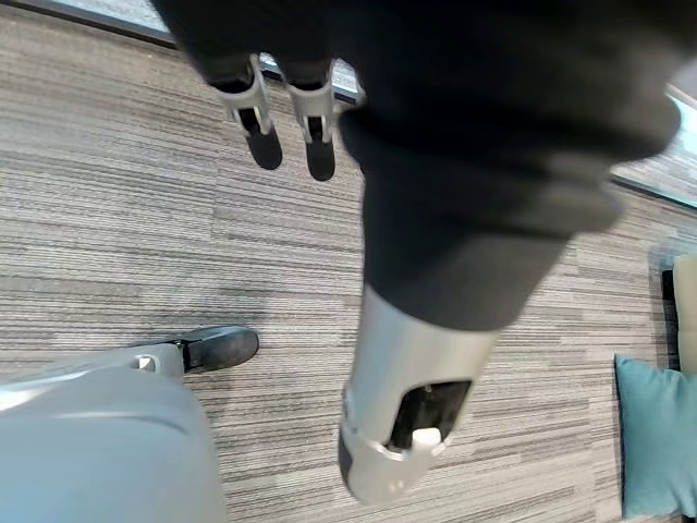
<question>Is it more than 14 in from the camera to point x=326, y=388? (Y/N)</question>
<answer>Y.</answer>
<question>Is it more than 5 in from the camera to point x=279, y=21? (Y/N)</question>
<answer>N.</answer>
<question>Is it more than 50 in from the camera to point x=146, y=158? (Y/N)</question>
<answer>N.</answer>
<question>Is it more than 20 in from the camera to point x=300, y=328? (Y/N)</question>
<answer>Y.</answer>
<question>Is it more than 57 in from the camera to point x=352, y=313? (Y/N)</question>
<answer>N.</answer>
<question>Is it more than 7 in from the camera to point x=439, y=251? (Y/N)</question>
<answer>N.</answer>
